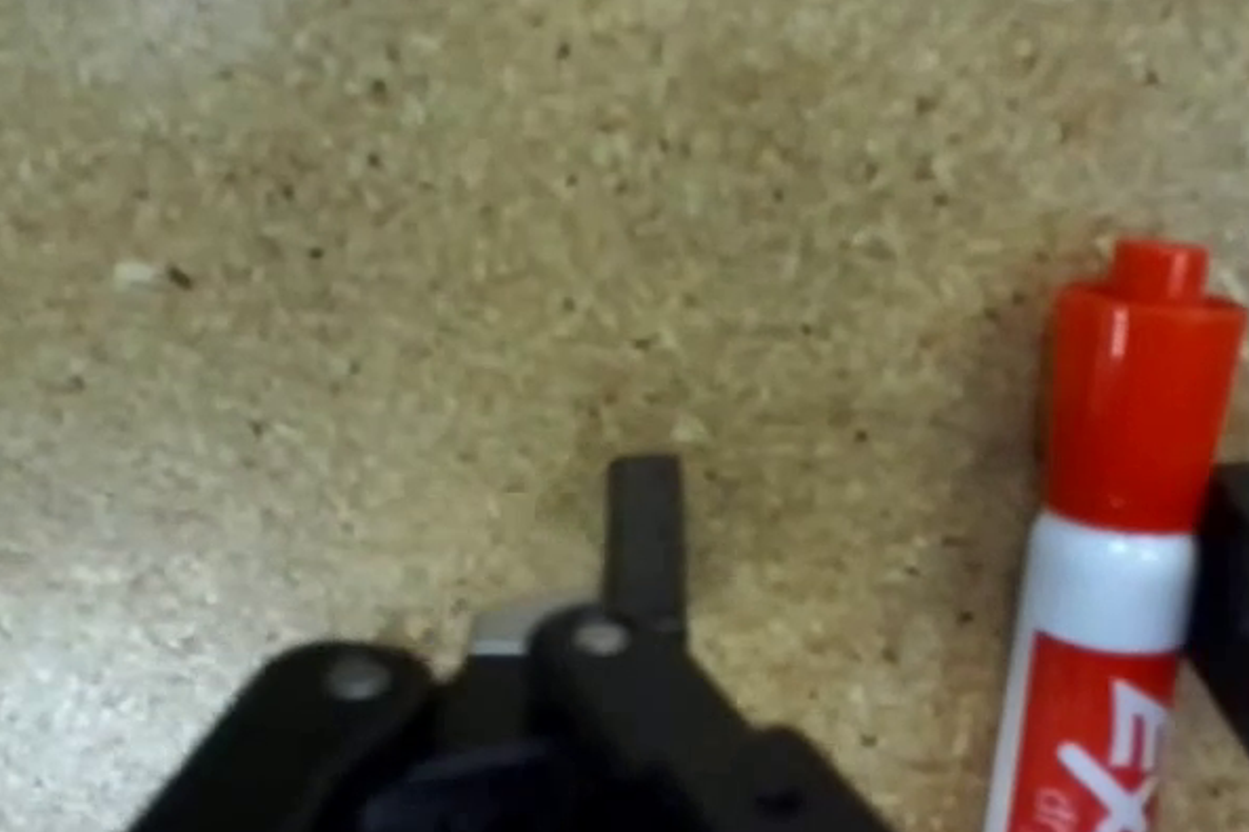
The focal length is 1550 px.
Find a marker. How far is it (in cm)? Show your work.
Position in the image: (1142, 354)
Edge pixels: (1029, 555), (1191, 579)
Span in the image = sqrt((1191 - 1029)^2 + (579 - 555)^2) = 164 px
Physical span: about 1.6 cm
Distance = focal length * physical span / span in the image = 1550 * 1.6 / 164 = 15.1 cm
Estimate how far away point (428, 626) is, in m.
0.167
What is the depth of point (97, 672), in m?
0.167
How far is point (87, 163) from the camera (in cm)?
15.5
